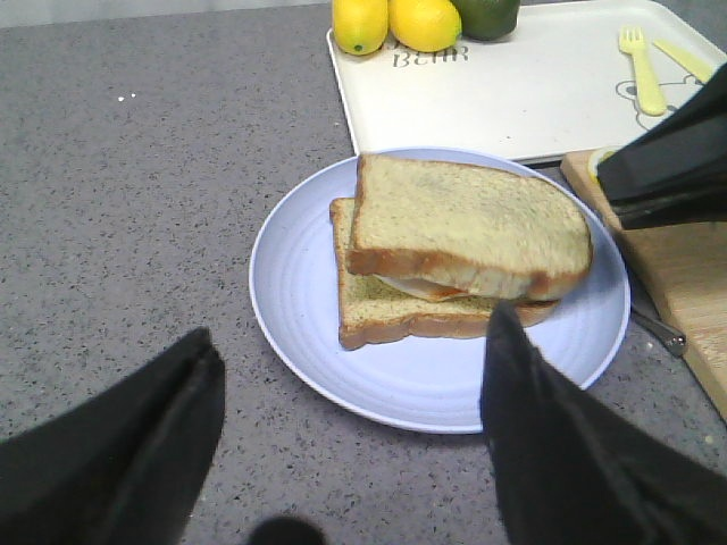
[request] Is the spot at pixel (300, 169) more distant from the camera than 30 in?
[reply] no
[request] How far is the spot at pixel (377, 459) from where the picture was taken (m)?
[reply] 0.287 m
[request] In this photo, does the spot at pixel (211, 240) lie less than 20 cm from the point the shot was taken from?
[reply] no
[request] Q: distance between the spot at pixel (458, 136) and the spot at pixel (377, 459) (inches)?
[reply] 11.2 in
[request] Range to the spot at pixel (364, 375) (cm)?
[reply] 31.5 cm
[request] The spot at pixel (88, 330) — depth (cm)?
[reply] 34.5 cm
